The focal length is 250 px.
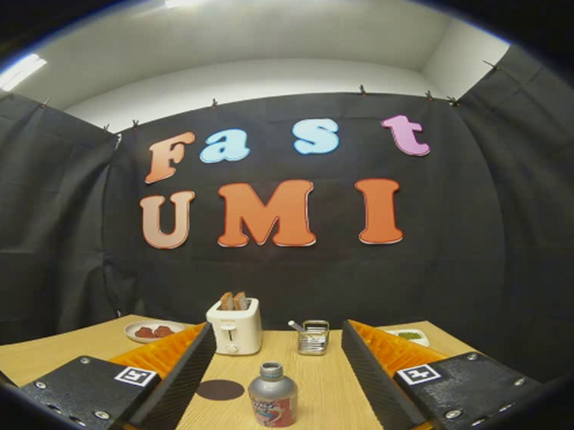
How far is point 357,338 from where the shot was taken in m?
0.11

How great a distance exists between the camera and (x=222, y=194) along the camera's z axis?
100.6 centimetres

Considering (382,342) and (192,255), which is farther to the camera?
(192,255)

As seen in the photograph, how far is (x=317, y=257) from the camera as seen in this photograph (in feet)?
3.03

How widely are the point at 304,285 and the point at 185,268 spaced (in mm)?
509

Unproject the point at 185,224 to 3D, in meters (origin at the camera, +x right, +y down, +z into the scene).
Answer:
(-0.436, 0.040, 1.010)

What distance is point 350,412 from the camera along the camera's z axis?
0.30 metres

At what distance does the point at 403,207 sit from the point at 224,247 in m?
0.74

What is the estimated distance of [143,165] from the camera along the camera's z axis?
3.567 feet

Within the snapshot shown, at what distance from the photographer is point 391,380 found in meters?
0.07

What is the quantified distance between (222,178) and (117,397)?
1036mm

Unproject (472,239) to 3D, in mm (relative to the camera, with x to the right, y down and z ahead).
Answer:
(808, 96, 861)

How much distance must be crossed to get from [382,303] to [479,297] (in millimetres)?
495

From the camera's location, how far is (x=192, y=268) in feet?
3.21

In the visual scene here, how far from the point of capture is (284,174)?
99.7cm

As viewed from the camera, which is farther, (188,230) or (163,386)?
(188,230)

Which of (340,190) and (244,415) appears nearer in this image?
(244,415)

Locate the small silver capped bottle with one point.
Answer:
(273, 404)
